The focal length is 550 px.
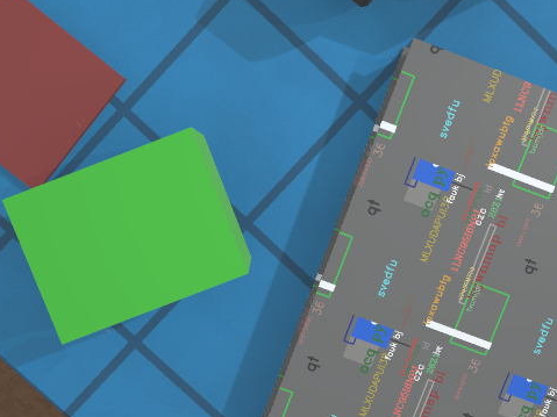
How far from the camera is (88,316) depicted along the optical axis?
148mm

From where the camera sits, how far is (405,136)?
0.164 metres

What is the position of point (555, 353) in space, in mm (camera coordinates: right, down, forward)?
(84, 44, 169)

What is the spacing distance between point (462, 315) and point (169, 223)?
9.2 cm

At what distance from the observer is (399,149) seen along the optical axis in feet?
0.539

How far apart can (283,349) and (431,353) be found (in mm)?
47

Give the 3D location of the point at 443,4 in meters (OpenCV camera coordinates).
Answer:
(0.052, -0.064, 0.174)

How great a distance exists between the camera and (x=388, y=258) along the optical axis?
16.6 centimetres

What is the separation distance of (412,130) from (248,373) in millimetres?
93

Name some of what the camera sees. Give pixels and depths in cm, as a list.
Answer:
- block (129, 234): 14.7 cm
- tile (34, 88): 17.1 cm

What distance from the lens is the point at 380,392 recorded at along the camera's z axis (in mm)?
168

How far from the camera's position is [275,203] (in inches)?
6.95

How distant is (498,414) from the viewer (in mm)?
169

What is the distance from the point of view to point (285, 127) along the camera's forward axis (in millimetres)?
175

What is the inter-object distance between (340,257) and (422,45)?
0.220 feet
